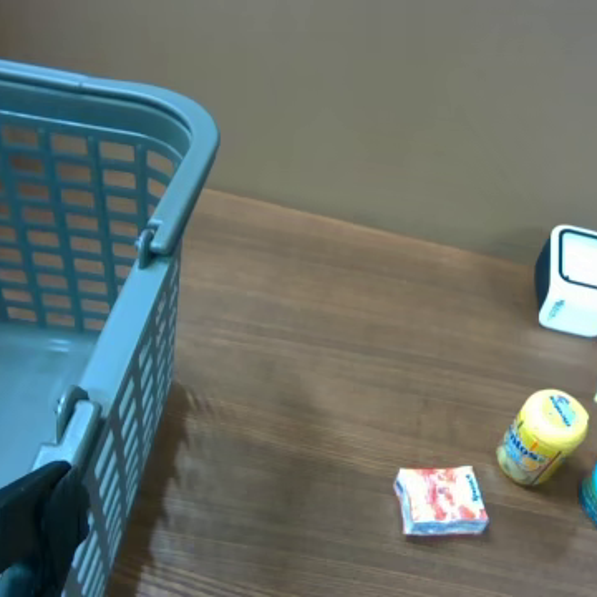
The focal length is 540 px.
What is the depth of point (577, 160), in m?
0.683
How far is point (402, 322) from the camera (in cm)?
65.4
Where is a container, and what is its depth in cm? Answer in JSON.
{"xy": [15, 171], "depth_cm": 40.6}
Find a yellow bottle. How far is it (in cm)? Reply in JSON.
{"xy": [543, 438], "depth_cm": 46.9}
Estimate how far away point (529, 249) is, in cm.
78.2
